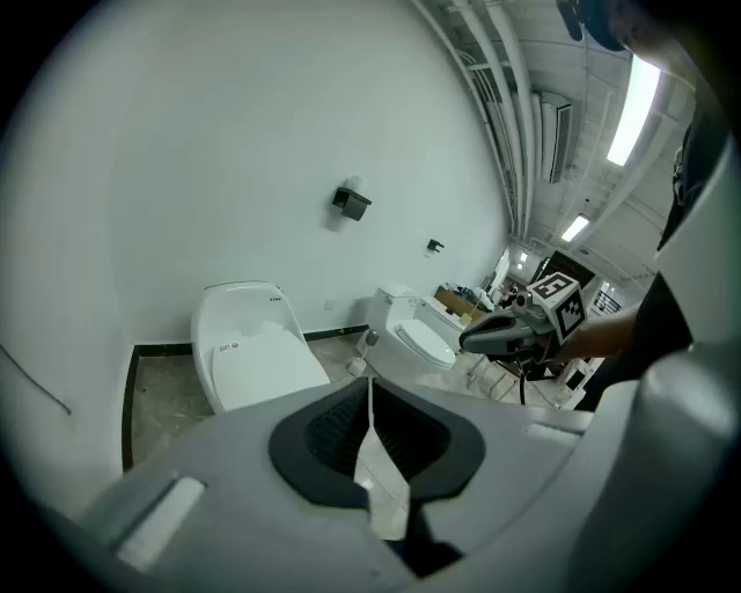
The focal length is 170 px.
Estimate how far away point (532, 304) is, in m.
0.224
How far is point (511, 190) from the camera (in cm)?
226.6
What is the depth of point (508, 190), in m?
2.242
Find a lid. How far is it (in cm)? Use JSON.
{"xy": [418, 336], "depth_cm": 118.3}
